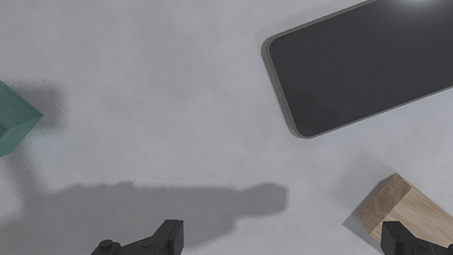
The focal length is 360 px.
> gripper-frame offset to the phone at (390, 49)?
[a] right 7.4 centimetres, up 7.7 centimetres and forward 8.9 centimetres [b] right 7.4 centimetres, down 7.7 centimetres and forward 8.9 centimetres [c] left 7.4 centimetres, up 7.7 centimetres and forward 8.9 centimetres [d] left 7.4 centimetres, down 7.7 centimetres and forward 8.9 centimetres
[a] right 7.4 centimetres, up 7.7 centimetres and forward 8.9 centimetres
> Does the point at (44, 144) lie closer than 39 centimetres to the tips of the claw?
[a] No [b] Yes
[b] Yes
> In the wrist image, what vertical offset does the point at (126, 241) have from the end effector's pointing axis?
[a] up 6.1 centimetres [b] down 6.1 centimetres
[b] down 6.1 centimetres
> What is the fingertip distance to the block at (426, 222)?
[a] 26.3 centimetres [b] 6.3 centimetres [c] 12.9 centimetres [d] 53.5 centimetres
[c] 12.9 centimetres
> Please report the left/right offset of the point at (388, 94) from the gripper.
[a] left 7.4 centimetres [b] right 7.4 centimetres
[b] right 7.4 centimetres
